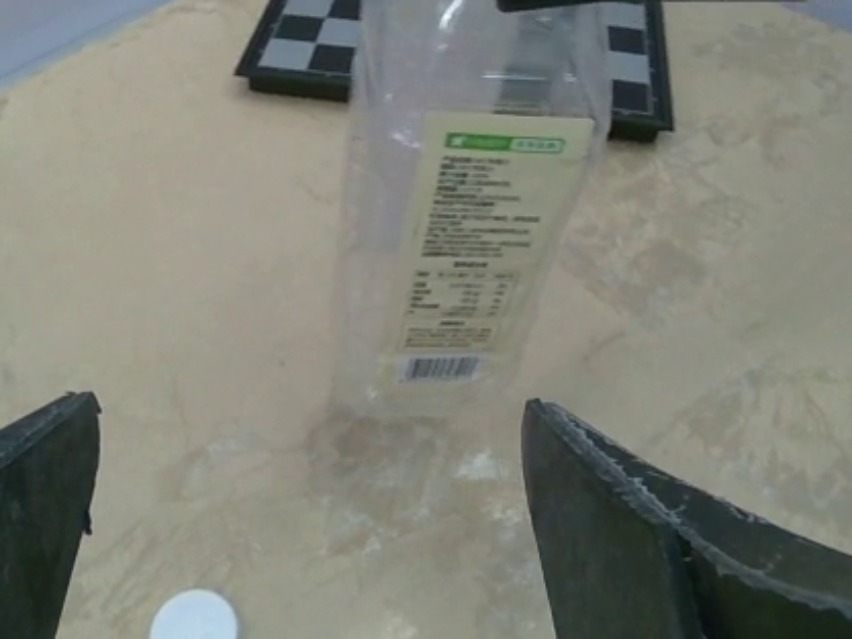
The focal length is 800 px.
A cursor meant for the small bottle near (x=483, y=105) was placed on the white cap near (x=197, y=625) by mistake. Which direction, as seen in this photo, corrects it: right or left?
right
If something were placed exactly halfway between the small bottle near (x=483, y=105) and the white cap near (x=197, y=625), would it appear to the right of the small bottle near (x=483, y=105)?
no
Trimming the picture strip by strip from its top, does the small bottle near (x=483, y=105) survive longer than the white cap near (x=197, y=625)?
no
